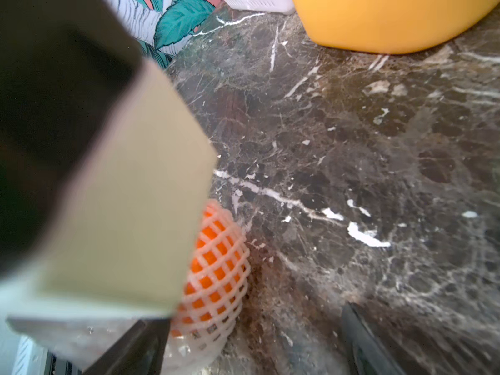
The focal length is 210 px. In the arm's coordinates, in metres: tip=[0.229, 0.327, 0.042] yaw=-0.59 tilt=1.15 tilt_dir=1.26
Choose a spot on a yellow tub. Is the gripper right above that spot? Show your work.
Yellow tub: pixel (380, 26)
Where the gripper would land: (283, 320)
Error right in the image ≈ 0.095 m
Error up in the image ≈ 0.147 m
Image right, in the arm's axes = (cos(yaw), sin(yaw)) = (cos(-0.59), sin(-0.59)) = (0.831, -0.556)
Image up, in the arm's axes = (-sin(yaw), cos(yaw)) = (0.556, 0.831)
Move = error right * image right + error up * image up = 0.095 * (0.831, -0.556) + 0.147 * (0.556, 0.831) = (0.161, 0.069) m
Target = tip + move = (0.229, 0.327) + (0.161, 0.069) = (0.390, 0.396) m
Distance to move = sqrt(0.161^2 + 0.069^2) = 0.175 m
Lined up (within 0.02 m)? 0.175 >= 0.02, so no
